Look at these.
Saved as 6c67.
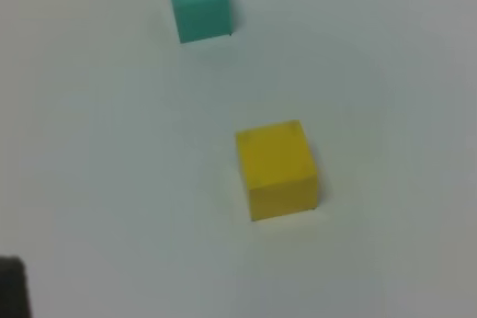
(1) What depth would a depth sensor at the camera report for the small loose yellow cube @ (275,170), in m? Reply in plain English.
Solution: About 0.371 metres from the camera.
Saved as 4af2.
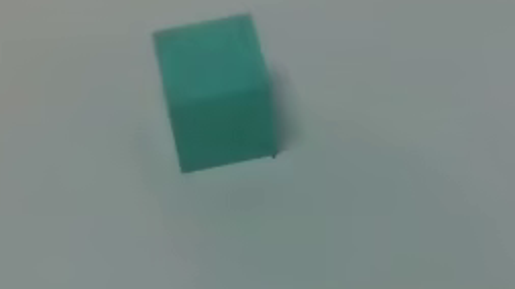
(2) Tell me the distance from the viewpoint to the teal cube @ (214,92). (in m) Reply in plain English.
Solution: Maybe 0.460 metres.
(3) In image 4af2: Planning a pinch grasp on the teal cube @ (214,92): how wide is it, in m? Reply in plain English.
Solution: Approximately 0.040 metres.
